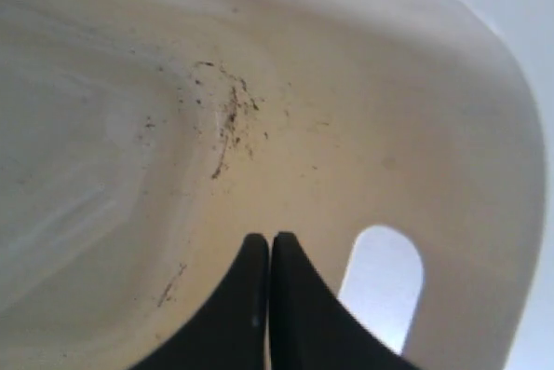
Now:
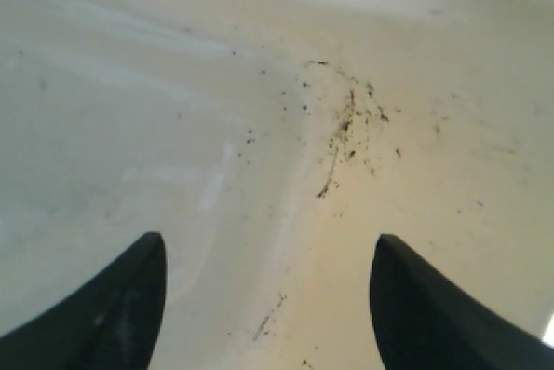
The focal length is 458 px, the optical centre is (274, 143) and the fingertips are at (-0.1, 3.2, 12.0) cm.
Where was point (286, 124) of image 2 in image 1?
[183, 115]
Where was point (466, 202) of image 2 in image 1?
[306, 168]
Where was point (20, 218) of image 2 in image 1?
out of view
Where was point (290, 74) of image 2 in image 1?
[183, 72]
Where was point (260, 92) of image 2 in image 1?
[158, 87]
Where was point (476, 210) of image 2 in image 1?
[312, 173]
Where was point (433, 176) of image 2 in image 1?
[287, 150]
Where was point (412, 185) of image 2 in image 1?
[275, 159]
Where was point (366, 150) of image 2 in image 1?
[246, 136]
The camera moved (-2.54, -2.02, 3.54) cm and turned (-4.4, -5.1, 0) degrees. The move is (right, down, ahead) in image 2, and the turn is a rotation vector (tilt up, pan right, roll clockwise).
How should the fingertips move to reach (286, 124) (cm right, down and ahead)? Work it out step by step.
Match in image 1: (183, 115)
Lens distortion: small
Without the rotation = (183, 115) rotated by (4.4, 5.1, 0) degrees = (224, 80)
Disparity in x = 224 − 286 = -62 px
Pixels from centre = 224 − 274 = -50 px
Depth = (focal length × move right − pixels from centre × move ahead) / disparity = (458 × (-2.54) − (-50) × 3.54) / (-62) = (-1163.32 − (-177)) / (-62) = -986.32 / (-62) = 15.9 cm
Right of the camera = (x − centre x) × depth / focal length = (286 − 274) × 15.9 / 458 = 0.4 cm
Down from the camera = (y − centre y) × depth / focal length = (124 − 143) × 15.9 / 458 = -0.7 cm
From the fingertips = (right, down, depth) − fingertips = (0.4, -0.7, 15.9) − (-0.1, 3.2, 12.0) = (0.5, -3.9, 3.9) cm
Between the fingers? no
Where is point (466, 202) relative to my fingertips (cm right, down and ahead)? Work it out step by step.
Match in image 1: (306, 168)
Lens distortion: small
Without the rotation = (306, 168) rotated by (4.4, 5.1, 0) degrees = (347, 133)
Disparity in x = 347 − 466 = -119 px
Pixels from centre = 347 − 274 = 73 px
Depth = (focal length × move right − pixels from centre × move ahead) / disparity = (458 × (-2.54) − 73 × 3.54) / (-119) = (-1163.32 − 258.42) / (-119) = -1421.74 / (-119) = 11.9 cm
Right of the camera = (x − centre x) × depth / focal length = (466 − 274) × 11.9 / 458 = 5.0 cm
Down from the camera = (y − centre y) × depth / focal length = (202 − 143) × 11.9 / 458 = 1.5 cm
From the fingertips = (right, down, depth) − fingertips = (5.0, 1.5, 11.9) − (-0.1, 3.2, 12.0) = (5.1, -1.7, -0.1) cm
Between the fingers? maybe
